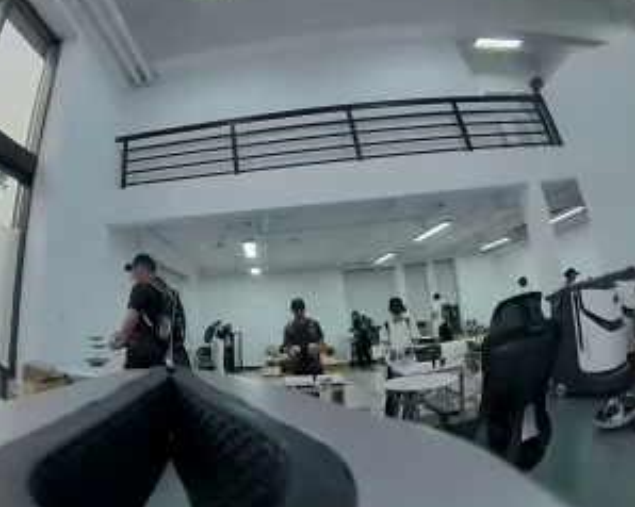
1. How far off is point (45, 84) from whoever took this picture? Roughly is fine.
approximately 7 ft
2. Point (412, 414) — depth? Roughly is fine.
approximately 12 ft
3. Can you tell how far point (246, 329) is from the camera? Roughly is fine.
approximately 24 ft
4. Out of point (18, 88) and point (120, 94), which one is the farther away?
point (120, 94)
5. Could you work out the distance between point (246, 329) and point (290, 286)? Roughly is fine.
approximately 5 ft
